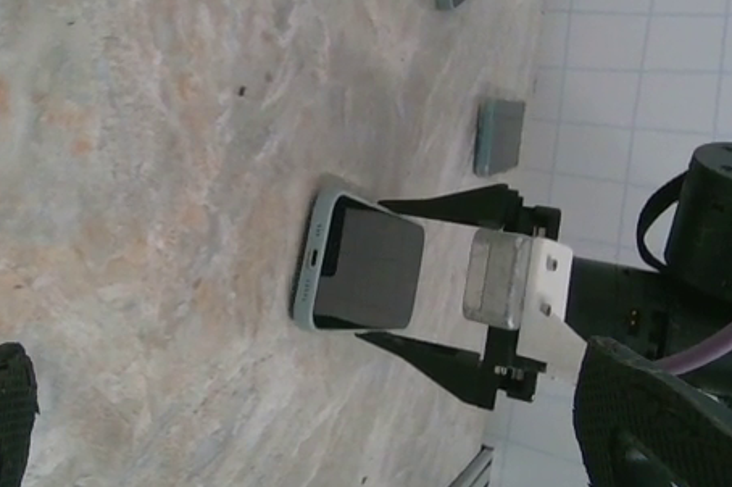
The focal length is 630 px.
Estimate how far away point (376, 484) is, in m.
0.458
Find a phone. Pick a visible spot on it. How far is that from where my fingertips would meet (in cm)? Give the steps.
Where the fingertips would meet: at (305, 375), depth ≈ 9.6 cm
Phone: at (357, 279), depth ≈ 36.3 cm
Ahead = object depth - fingertip depth = 36.3 - 9.6 = 26.7 cm
Right of the fingertips ≈ 3.3 cm
Down from the fingertips ≈ 3.7 cm
Total distance = √(ahead² + right² + down²) = √(26.7² + 3.3² + 3.7²) = 27.2 cm
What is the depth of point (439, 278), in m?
0.529
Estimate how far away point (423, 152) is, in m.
0.459
